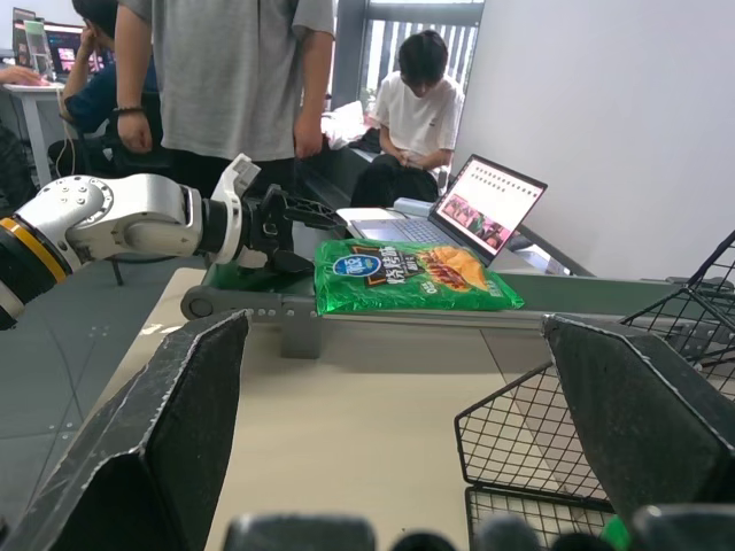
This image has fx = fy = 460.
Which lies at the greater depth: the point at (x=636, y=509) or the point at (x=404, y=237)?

point at (x=404, y=237)

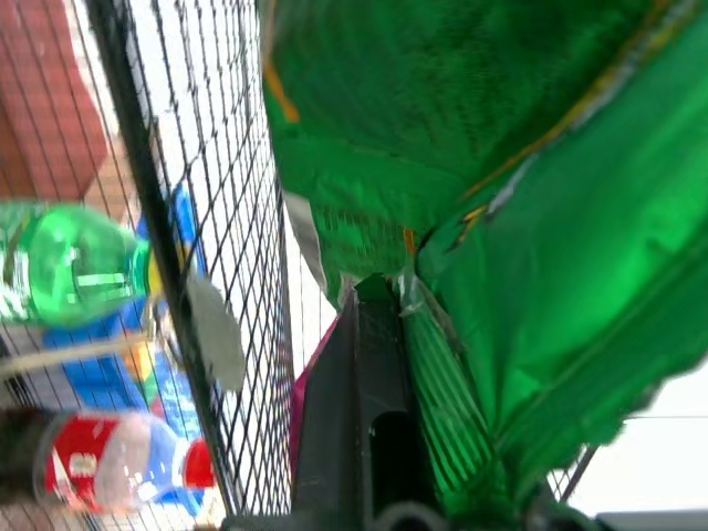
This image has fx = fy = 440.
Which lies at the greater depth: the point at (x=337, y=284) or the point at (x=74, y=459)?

point at (x=74, y=459)

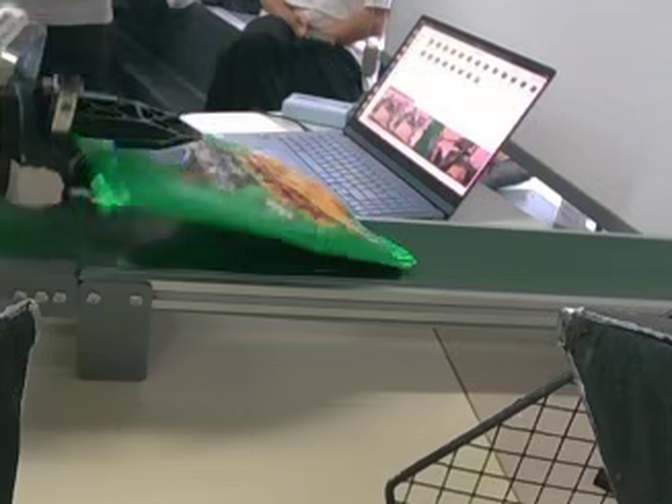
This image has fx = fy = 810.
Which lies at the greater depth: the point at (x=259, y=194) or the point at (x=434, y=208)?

point at (x=434, y=208)

